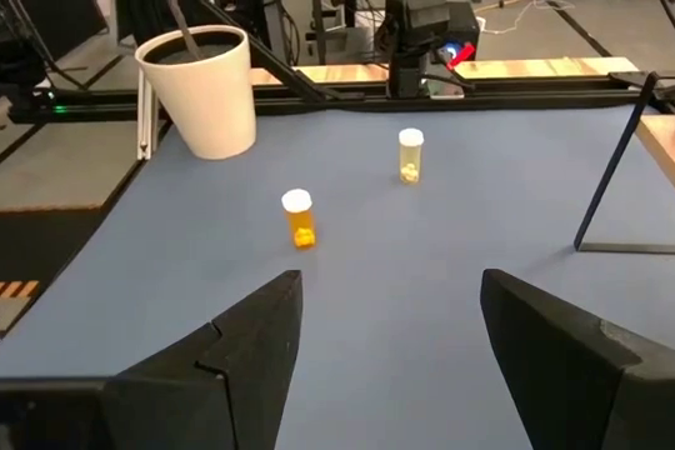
### If a conveyor moved the white cap near 295,199 sideways until it reached the gripper, would it carry the white cap near 295,199 left or right in the camera image?
Right

### If the white cap near 295,199 were removed, would the number of items to the left of the gripper, from the camera's view, go down?
Yes

